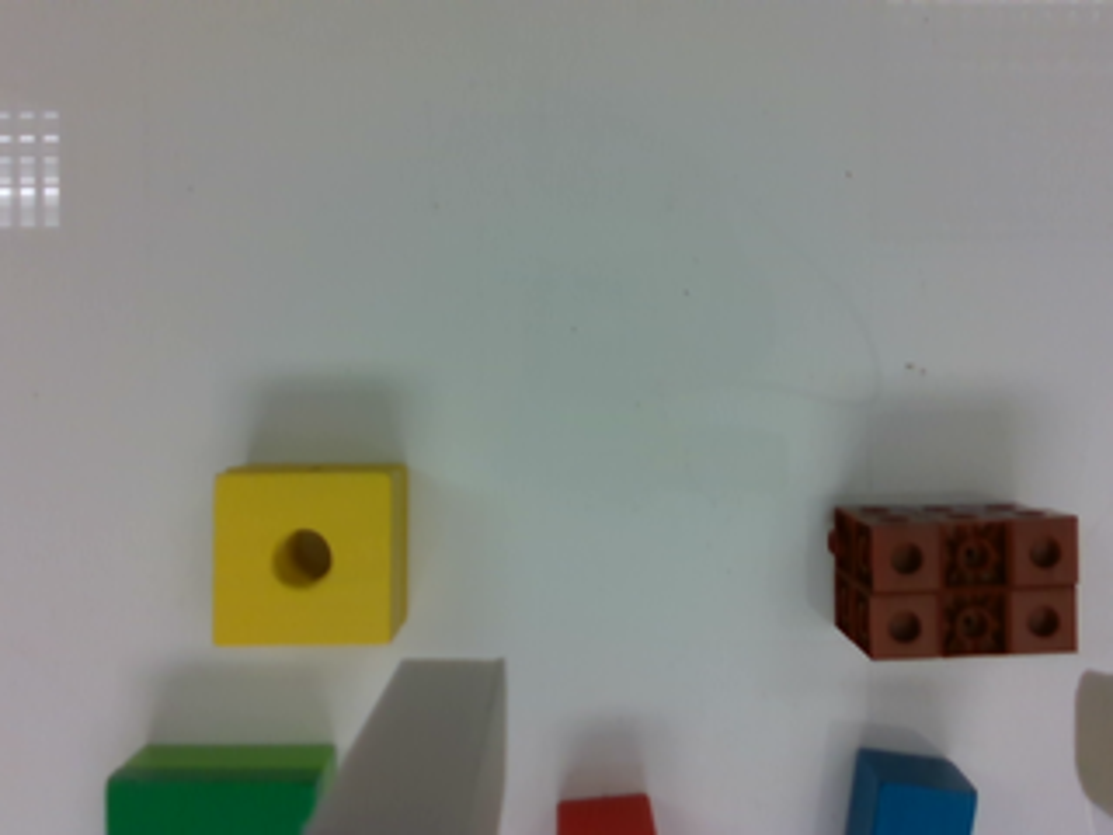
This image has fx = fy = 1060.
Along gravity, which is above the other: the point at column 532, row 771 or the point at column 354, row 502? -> the point at column 354, row 502
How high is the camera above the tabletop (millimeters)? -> about 330 mm
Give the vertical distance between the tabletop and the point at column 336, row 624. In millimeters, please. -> about 30 mm
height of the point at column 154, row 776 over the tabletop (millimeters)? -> about 26 mm
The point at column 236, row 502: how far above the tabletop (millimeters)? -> about 31 mm
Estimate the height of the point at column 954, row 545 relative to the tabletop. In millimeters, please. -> about 36 mm
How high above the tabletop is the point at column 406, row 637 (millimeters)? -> about 0 mm
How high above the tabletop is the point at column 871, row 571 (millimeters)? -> about 37 mm
